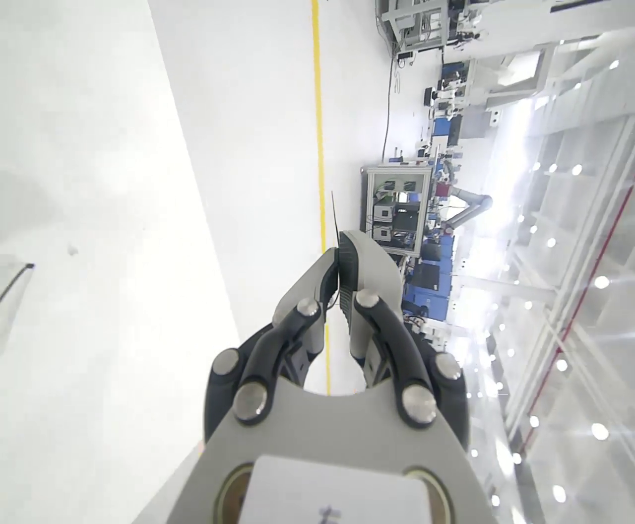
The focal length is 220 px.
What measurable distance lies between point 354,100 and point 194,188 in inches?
108.19

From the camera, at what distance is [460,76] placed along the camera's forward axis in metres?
5.02

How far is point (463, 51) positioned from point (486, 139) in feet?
6.21

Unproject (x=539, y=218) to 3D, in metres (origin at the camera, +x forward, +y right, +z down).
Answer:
(5.295, 4.876, -0.635)

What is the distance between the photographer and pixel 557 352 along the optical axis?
15.356 ft

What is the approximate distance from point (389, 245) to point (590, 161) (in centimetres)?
430.1

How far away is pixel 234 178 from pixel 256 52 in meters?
0.76

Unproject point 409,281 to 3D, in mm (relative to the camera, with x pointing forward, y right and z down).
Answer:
(3323, 1090, 542)

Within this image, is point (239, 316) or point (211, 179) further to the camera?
point (239, 316)

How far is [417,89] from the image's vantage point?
189.88 inches

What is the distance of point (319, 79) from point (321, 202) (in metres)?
1.06

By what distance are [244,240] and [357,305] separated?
4.806ft

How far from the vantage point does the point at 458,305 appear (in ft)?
19.77

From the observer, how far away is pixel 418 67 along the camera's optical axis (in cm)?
455.3

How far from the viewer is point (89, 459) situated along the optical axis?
0.32m

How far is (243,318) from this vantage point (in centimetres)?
150.5

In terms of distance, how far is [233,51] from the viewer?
1180mm

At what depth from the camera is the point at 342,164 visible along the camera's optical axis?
254.5 centimetres

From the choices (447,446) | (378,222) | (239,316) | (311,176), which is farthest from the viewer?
(378,222)

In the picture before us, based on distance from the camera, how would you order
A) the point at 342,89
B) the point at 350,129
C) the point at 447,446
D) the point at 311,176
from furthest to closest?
1. the point at 350,129
2. the point at 342,89
3. the point at 311,176
4. the point at 447,446

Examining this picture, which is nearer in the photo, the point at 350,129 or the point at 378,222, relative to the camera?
the point at 350,129

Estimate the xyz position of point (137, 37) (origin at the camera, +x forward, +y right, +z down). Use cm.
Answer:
(30.4, -27.6, -28.8)
